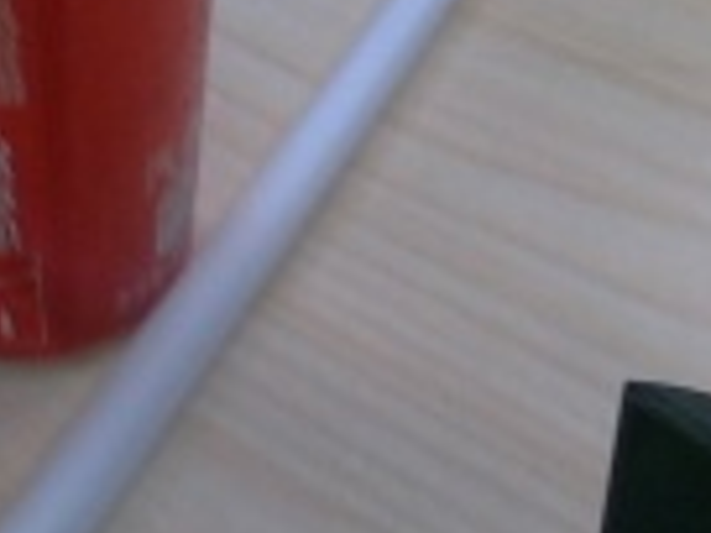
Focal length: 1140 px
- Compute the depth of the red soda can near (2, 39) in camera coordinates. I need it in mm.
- 138 mm.
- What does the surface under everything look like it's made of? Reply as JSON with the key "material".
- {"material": "wood"}
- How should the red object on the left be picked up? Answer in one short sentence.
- Grip it gently around its sides and keep it upright, so it doesn't get crushed or spill.
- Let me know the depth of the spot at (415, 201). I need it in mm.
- 219 mm.
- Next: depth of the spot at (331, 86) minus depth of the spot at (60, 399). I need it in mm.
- 49 mm.
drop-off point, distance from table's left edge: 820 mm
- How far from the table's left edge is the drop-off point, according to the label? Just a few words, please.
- 820 mm
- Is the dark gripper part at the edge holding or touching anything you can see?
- Nothing that can be seen
